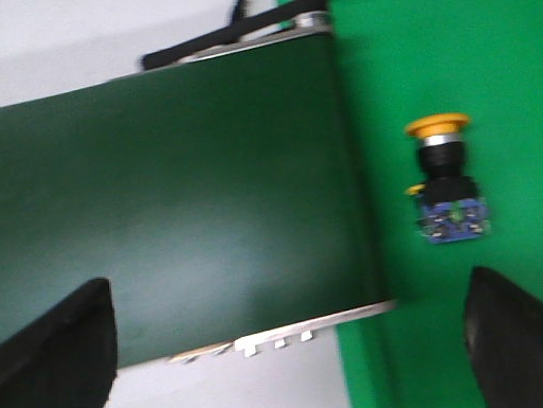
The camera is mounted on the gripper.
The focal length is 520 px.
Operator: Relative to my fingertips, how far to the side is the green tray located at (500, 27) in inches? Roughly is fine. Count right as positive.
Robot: +6
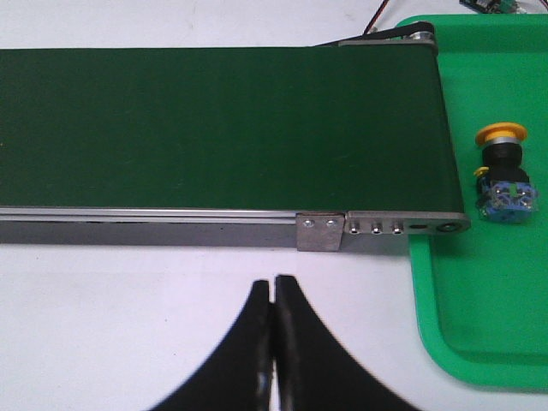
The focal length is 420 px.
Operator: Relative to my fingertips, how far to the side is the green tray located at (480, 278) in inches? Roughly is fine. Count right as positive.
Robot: +6
